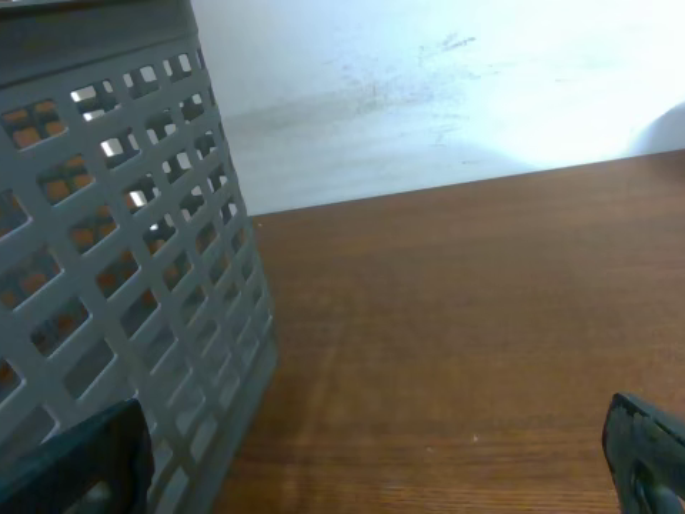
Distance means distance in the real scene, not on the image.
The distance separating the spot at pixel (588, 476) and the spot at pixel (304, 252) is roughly 39.8cm.
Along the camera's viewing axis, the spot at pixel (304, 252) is 57.1cm out.
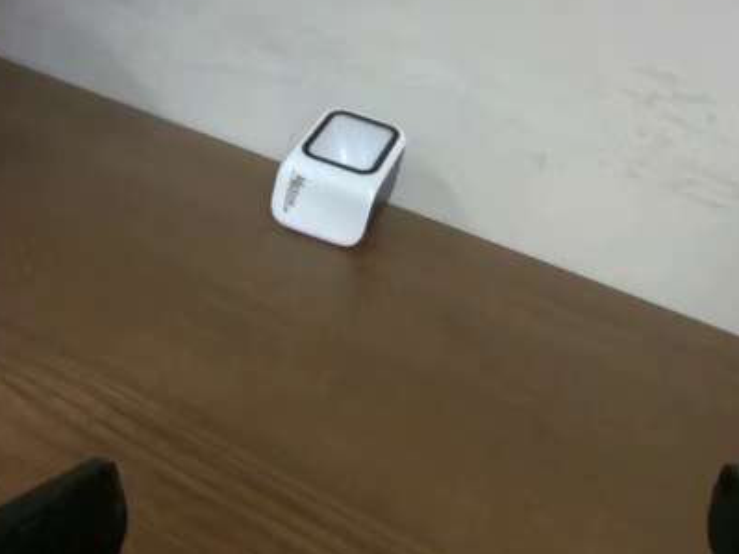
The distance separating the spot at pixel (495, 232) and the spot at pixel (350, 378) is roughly 30.1cm.
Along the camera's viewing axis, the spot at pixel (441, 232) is 63.3cm out.
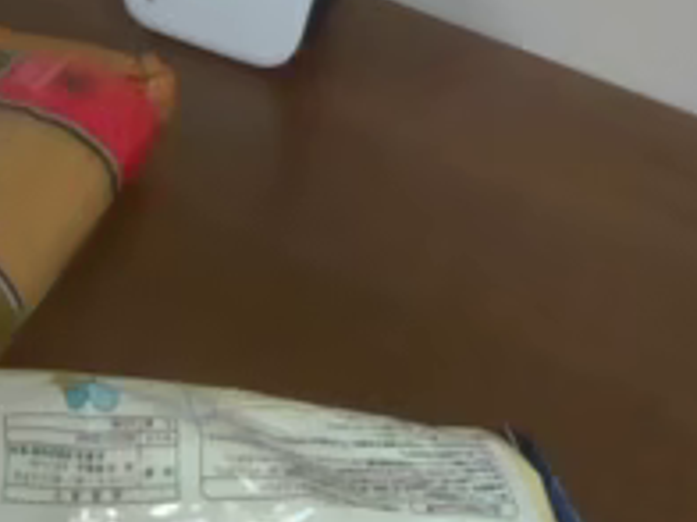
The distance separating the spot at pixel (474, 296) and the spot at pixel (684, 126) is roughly 22.8cm.
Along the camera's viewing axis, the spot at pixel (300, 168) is 48.5cm out.
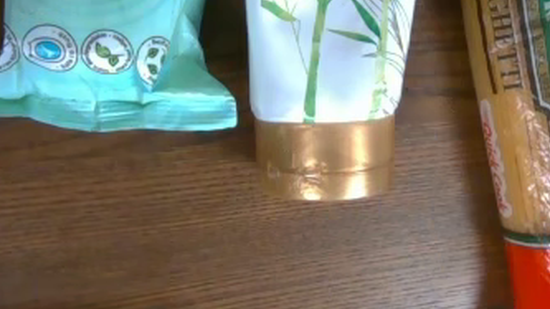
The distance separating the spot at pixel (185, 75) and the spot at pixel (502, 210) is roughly 14.1cm.
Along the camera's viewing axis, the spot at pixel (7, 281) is 20.3cm out.
